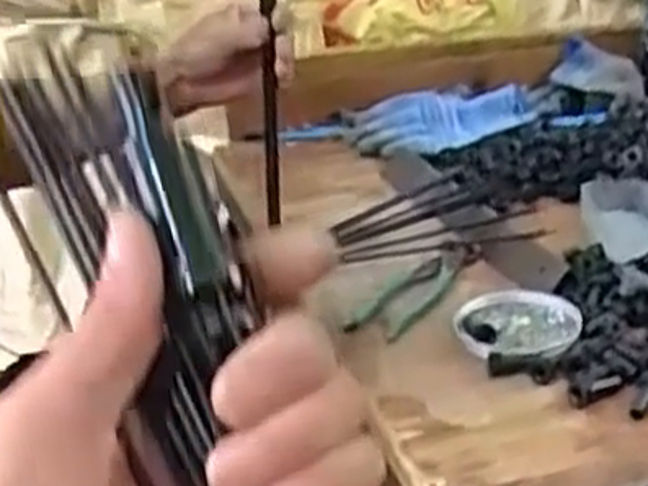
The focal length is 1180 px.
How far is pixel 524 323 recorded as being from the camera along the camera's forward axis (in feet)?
2.751

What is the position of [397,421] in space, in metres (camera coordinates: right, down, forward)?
(0.047, 0.113, 0.737)

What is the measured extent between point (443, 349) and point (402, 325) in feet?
0.152

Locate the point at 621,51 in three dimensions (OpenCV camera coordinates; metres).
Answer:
(0.328, -0.211, 1.282)

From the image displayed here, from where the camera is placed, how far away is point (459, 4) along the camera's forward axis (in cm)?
223.9

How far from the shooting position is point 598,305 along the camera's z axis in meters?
0.836

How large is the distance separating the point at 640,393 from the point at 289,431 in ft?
1.691

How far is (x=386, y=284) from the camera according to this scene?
0.922 meters

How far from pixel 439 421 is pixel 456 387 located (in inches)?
1.56

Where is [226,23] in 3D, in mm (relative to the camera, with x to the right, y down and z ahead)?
(-74, -168, 917)

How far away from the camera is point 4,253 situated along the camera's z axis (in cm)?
227.6

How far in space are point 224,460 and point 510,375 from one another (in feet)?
1.768

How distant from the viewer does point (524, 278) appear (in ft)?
2.959

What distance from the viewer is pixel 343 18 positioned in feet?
7.487

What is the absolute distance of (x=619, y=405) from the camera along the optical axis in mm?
733

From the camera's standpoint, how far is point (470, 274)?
0.923m

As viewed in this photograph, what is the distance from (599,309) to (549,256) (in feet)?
0.290

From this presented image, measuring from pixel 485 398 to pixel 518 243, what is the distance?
203mm
